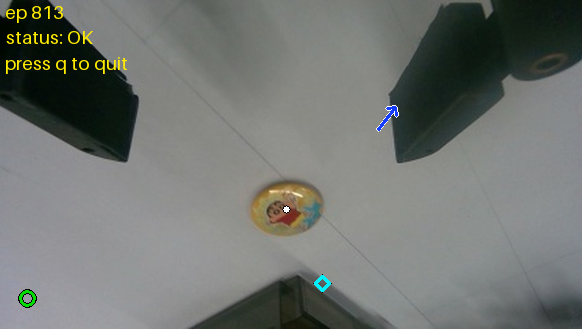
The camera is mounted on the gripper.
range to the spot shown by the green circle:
22.2 centimetres
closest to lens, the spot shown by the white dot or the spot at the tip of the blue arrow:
the spot at the tip of the blue arrow
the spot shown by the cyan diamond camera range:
23.6 centimetres
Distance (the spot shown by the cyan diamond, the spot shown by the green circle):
22.1 centimetres
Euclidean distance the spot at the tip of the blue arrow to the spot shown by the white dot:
10.4 centimetres
